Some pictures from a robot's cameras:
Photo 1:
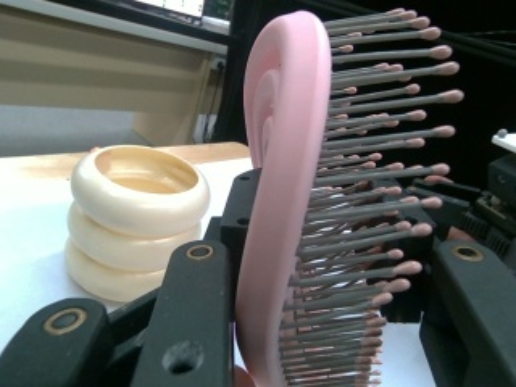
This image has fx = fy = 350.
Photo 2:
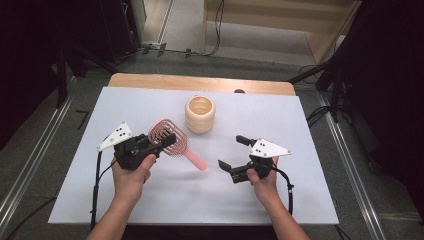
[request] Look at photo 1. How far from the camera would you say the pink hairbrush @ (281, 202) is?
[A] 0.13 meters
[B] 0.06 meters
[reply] [B]
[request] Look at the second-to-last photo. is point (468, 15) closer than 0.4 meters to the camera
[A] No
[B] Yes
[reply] [A]
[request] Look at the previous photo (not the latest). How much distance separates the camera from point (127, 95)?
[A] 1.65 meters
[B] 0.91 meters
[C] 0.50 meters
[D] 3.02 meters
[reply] [A]
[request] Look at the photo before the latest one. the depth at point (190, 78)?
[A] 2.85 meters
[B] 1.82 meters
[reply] [B]
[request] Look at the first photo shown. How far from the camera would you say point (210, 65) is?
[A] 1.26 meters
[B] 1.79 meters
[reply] [B]
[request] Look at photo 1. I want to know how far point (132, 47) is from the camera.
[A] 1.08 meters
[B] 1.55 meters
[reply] [B]
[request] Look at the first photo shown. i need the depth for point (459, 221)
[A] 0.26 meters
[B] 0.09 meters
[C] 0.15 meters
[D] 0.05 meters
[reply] [A]
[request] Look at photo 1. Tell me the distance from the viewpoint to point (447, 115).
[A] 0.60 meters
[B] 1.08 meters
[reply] [B]
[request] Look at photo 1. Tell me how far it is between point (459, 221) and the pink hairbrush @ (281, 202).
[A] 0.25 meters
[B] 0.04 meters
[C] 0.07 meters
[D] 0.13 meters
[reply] [A]
